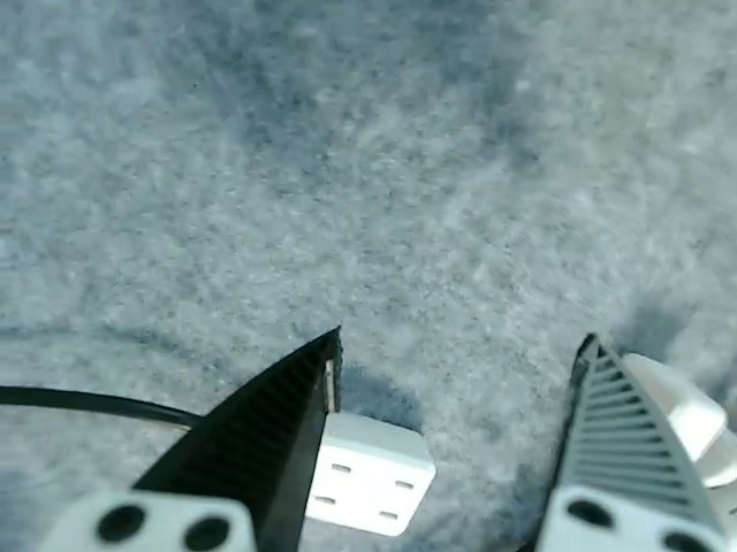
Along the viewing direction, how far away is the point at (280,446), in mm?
Estimated at 97 millimeters.
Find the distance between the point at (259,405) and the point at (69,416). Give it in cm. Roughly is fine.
Roughly 11 centimeters in a straight line.
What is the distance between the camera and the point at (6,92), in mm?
That's 165 millimeters.
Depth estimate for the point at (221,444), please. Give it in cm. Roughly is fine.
It's about 9 centimeters away.
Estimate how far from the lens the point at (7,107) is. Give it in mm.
About 166 millimeters from the camera.
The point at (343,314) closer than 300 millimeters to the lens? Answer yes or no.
Yes
